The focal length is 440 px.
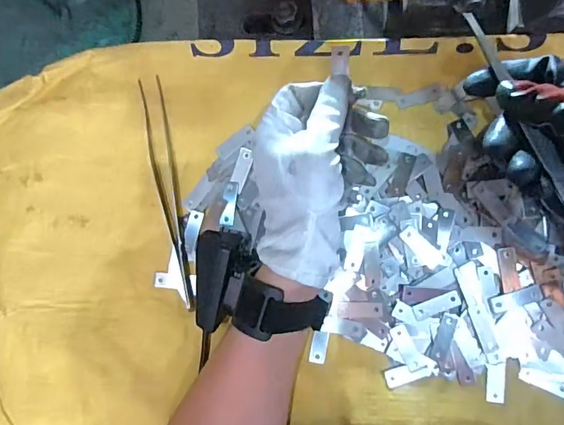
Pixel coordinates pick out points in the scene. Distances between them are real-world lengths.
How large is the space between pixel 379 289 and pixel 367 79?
0.547ft

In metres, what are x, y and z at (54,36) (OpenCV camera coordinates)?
(-0.550, -0.424, 1.071)

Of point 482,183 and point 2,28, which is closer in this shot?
point 482,183

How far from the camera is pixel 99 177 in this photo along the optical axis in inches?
14.33

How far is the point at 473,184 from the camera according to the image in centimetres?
33.5

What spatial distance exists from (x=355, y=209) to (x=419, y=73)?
0.121 m

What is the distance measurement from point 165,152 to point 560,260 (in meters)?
0.314

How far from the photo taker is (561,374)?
32.4 centimetres

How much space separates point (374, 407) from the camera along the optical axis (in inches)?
12.91

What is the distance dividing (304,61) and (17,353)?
1.086 feet

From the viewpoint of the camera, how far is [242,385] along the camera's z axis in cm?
29.6

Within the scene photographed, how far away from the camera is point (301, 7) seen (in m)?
0.360

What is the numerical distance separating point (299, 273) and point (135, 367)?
0.173 meters

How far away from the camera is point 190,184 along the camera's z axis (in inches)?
14.36

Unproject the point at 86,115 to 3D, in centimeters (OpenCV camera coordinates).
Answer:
(-16.0, -7.9, 36.3)

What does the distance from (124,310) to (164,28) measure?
0.942 meters

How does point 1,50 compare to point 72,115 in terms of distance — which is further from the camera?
point 1,50

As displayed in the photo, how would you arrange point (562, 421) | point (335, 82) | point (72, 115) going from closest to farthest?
point (335, 82) → point (562, 421) → point (72, 115)

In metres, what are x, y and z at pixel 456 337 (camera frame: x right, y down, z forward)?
(0.130, 0.093, 0.331)

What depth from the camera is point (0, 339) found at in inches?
14.19

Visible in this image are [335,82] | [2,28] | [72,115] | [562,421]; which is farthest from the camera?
[2,28]

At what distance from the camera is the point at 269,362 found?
0.995ft

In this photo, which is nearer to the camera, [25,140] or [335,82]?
[335,82]
